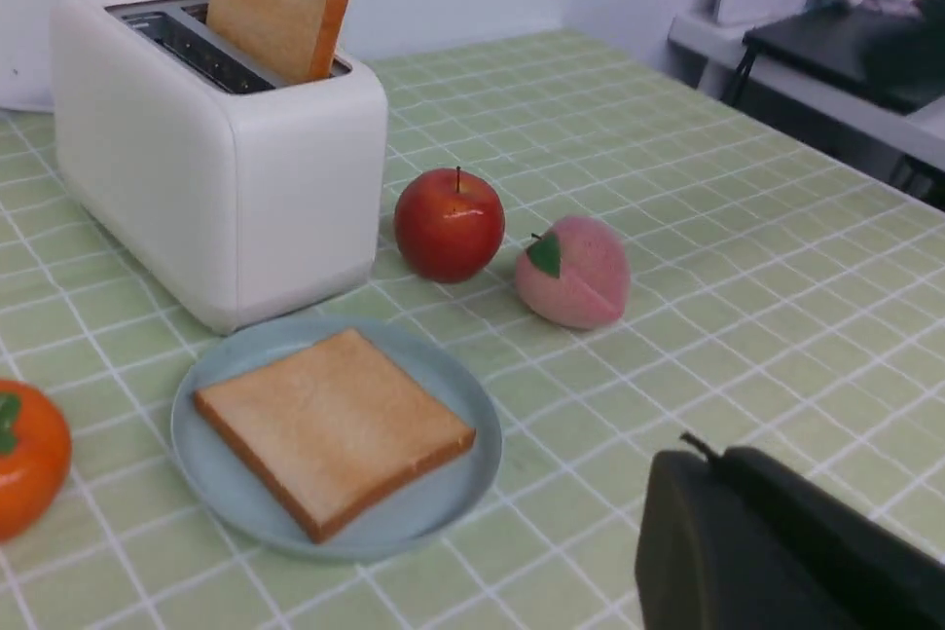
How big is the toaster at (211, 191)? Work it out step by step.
True size ≈ 17.5 cm
Edges: (204, 323), (221, 38)
Size in the image = sqrt((221 - 204)^2 + (323 - 38)^2) = 286 px
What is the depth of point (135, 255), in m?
0.59
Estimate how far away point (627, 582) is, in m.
0.45
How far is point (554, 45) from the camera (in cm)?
112.3
